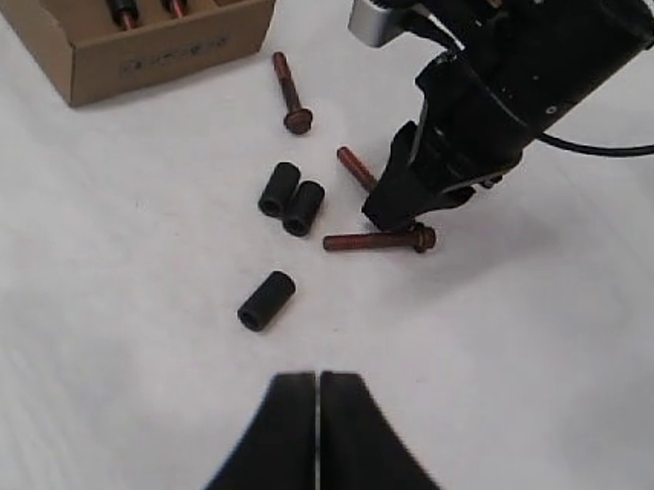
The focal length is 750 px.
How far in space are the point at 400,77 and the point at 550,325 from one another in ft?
0.73

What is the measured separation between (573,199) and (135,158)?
12.85 inches

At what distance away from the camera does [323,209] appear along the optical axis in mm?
498

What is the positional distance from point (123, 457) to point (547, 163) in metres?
0.39

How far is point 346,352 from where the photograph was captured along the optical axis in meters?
0.44

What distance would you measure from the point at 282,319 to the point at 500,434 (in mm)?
143

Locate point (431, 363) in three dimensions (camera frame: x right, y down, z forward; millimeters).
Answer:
(63, 71, 459)

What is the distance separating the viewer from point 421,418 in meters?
0.44

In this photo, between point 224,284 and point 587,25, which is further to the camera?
point 224,284

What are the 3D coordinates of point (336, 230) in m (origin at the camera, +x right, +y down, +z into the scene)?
(0.006, -0.010, 0.491)

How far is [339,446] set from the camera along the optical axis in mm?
93

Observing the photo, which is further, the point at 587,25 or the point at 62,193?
the point at 62,193

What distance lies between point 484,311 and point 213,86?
0.24 meters

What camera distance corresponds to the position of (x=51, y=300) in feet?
1.32

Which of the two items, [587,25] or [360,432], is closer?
[360,432]

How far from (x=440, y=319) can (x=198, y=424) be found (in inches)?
6.67

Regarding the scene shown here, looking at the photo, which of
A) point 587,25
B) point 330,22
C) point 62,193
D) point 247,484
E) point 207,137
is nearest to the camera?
point 247,484

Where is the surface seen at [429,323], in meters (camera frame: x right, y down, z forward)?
(0.064, 0.049, 0.475)

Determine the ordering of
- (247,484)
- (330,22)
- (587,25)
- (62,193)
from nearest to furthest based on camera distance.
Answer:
(247,484) < (587,25) < (62,193) < (330,22)

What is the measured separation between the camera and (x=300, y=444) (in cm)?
9.3

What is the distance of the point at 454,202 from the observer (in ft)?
1.39

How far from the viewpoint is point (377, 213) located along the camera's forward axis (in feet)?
1.52

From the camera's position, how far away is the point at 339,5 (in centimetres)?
62.0
